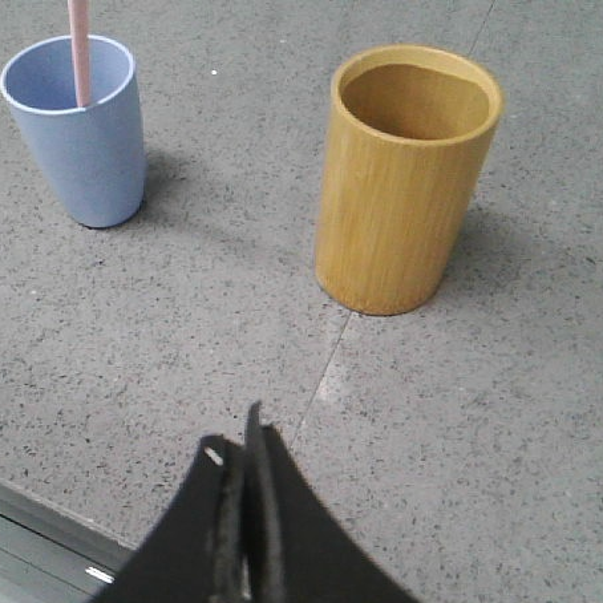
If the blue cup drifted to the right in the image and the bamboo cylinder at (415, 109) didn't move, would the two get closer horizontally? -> Yes
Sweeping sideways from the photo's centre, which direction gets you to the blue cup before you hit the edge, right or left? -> Left
